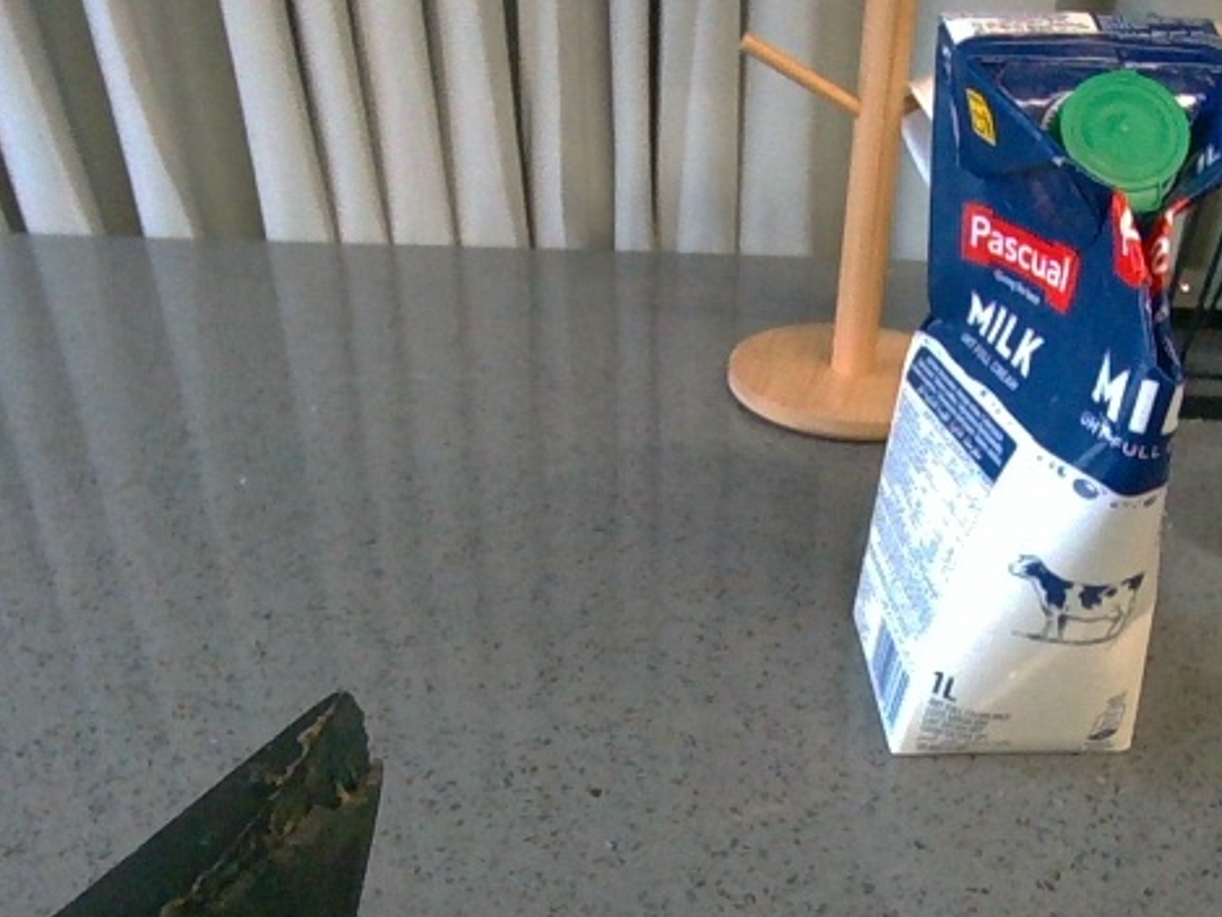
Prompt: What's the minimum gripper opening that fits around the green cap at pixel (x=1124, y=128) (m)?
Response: 0.030 m

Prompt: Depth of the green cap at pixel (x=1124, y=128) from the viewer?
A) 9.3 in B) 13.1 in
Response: A) 9.3 in

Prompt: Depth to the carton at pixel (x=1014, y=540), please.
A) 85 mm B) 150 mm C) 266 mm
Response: C) 266 mm

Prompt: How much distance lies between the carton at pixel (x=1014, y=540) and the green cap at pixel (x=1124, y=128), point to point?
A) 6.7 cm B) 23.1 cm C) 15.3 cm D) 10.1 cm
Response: D) 10.1 cm

